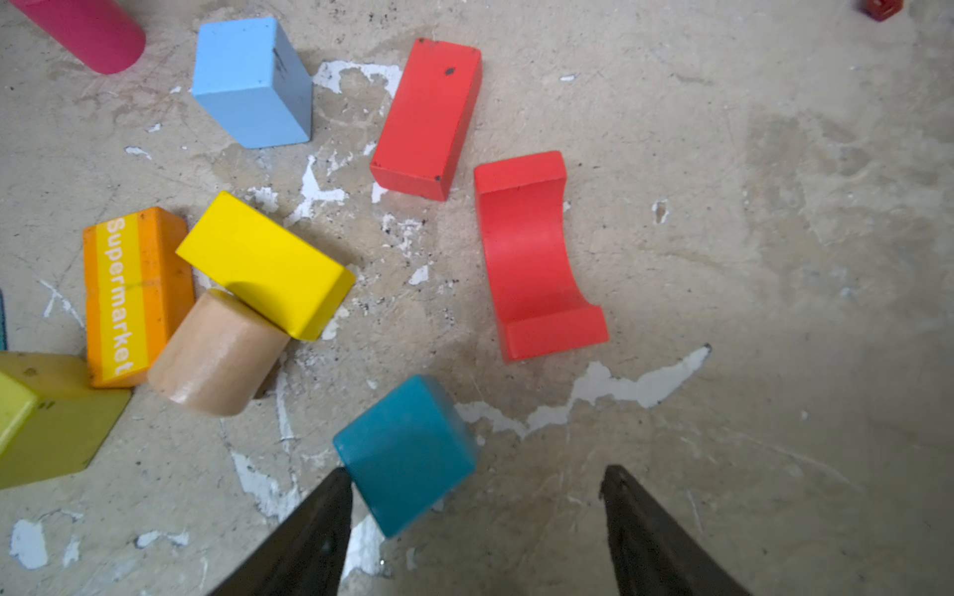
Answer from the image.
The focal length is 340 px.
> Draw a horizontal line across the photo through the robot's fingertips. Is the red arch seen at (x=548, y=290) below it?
Nope.
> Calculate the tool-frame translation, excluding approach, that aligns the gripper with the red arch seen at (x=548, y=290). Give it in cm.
Aligning the claw with the red arch seen at (x=548, y=290) in the end effector's frame takes 2.6 cm to the right and 3.7 cm up.
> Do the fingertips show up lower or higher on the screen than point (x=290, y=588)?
In the image, the fingertips appear higher than point (x=290, y=588).
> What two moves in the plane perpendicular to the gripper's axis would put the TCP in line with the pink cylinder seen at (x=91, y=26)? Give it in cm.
In gripper coordinates, pointing the fingers straight at the pink cylinder seen at (x=91, y=26) calls for a shift of 16.3 cm to the left and 12.0 cm up.
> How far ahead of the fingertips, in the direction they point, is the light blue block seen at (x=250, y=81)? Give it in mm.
Depth-wise, along the approach, the light blue block seen at (x=250, y=81) lies in front of the fingers by 81 mm.
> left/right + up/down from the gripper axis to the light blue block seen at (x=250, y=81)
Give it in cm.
Aligning the claw with the light blue block seen at (x=250, y=81) in the gripper's own frame takes 8.0 cm to the left and 9.8 cm up.
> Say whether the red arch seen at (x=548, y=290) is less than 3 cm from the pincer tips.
Nope
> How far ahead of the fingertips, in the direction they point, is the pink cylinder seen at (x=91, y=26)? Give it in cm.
The approach-axis offset between the TCP and the pink cylinder seen at (x=91, y=26) is 11.8 cm.
